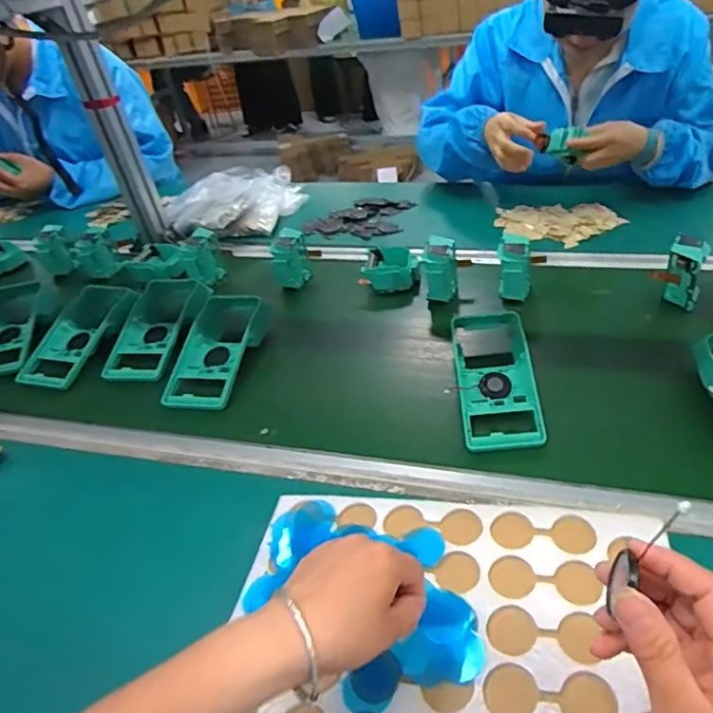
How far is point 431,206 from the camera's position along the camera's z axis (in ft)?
3.523

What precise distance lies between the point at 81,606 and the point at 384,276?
52.5 centimetres

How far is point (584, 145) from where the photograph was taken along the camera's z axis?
0.850m

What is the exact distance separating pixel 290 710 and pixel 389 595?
12.3cm

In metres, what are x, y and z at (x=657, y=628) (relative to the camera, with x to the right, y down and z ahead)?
(0.141, 0.126, 0.253)

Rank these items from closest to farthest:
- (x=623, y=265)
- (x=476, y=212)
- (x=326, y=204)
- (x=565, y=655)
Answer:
1. (x=565, y=655)
2. (x=623, y=265)
3. (x=476, y=212)
4. (x=326, y=204)

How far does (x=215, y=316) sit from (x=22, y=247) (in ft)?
2.085

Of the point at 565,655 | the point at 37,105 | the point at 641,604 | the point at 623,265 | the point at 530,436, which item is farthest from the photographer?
the point at 37,105

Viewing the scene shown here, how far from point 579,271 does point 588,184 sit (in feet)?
1.215

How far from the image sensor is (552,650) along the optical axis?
0.376 m

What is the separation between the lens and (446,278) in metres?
0.756

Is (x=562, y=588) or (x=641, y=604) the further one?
(x=562, y=588)

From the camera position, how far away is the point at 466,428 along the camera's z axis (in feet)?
1.861

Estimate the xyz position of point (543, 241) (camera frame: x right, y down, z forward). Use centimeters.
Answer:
(30.9, -19.0, 88.6)

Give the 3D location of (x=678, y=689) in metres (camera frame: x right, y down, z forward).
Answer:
(0.144, 0.148, 0.242)

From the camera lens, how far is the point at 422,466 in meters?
0.565

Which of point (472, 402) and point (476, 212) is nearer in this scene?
point (472, 402)

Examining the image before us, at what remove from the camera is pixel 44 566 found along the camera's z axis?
23.30 inches

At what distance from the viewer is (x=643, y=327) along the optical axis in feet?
2.369

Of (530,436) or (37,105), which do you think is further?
(37,105)

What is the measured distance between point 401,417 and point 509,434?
17.3cm

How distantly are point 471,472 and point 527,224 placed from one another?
1.782ft

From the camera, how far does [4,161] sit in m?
1.311
